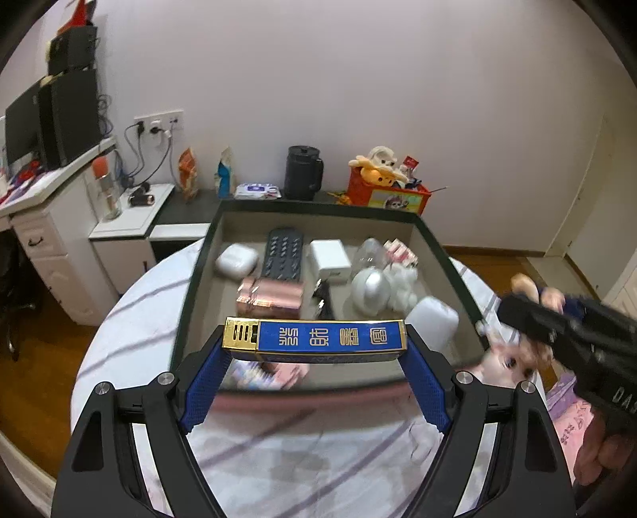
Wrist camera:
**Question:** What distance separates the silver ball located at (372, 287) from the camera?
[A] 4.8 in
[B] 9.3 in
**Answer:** [B] 9.3 in

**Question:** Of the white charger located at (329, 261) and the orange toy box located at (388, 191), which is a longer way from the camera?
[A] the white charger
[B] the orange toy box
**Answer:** [B] the orange toy box

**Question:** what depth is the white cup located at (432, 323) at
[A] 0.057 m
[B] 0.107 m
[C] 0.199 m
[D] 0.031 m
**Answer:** [C] 0.199 m

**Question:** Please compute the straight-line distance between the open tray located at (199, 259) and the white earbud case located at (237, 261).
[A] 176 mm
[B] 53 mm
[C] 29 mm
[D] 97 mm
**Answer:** [B] 53 mm

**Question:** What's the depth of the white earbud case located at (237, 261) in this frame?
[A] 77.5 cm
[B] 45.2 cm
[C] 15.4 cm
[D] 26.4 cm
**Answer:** [D] 26.4 cm

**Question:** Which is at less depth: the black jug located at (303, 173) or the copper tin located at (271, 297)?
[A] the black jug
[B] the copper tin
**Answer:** [B] the copper tin

